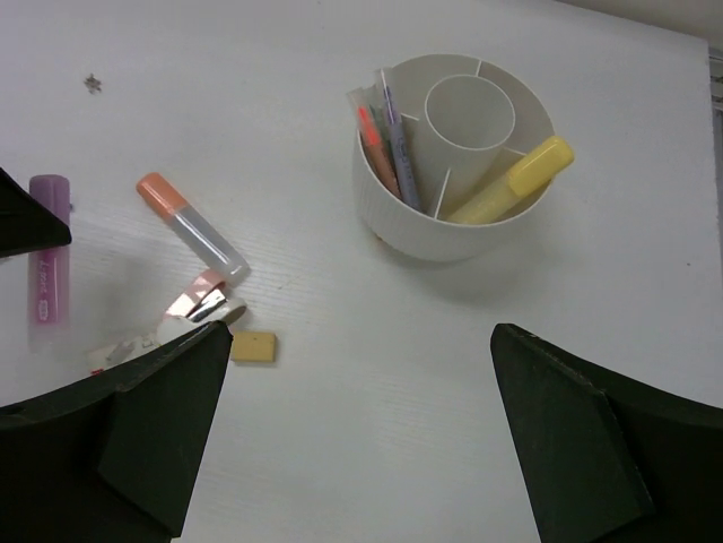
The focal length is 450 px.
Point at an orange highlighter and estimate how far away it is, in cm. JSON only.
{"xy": [201, 238], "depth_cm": 36.4}
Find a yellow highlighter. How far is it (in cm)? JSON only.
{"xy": [554, 155], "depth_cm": 29.7}
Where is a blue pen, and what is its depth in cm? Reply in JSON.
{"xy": [408, 187], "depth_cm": 31.7}
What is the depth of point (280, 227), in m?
0.383
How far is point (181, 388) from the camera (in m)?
0.113
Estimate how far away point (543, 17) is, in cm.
49.5
